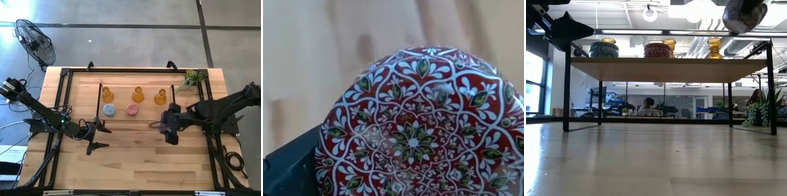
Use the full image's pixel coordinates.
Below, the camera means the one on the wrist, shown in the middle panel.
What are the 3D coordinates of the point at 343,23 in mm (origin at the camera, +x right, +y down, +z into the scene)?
(-56, -84, 331)

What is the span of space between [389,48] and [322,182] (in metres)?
0.25

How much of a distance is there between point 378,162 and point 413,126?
1.4cm

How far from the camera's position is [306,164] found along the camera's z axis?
78 millimetres

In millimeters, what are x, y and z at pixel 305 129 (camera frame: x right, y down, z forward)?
(-92, 32, 314)

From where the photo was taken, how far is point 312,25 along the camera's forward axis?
1.096 ft

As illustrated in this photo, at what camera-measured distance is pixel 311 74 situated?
324 mm

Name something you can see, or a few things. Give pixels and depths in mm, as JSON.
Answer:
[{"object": "squat patterned holder", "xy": [434, 148], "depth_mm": 77}]

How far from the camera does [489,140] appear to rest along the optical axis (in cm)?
7.5

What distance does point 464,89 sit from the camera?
2.91 inches

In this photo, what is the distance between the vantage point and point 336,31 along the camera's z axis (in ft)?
1.08

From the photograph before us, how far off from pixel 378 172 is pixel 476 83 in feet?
0.11

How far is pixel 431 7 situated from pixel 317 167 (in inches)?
10.94

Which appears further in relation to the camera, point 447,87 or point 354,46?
point 354,46

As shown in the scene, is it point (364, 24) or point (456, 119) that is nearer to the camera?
point (456, 119)

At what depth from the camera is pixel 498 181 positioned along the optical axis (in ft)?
0.25

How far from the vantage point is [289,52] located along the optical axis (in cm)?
33.1
